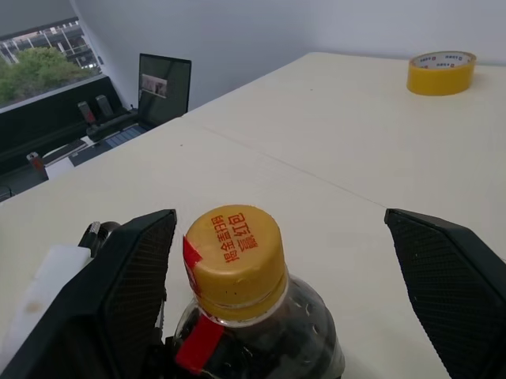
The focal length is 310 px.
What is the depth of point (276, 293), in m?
0.094
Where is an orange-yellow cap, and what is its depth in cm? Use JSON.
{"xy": [234, 260], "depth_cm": 8.5}
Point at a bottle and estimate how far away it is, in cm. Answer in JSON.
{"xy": [254, 323], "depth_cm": 9.7}
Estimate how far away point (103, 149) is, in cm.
91.8
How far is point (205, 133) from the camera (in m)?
0.550
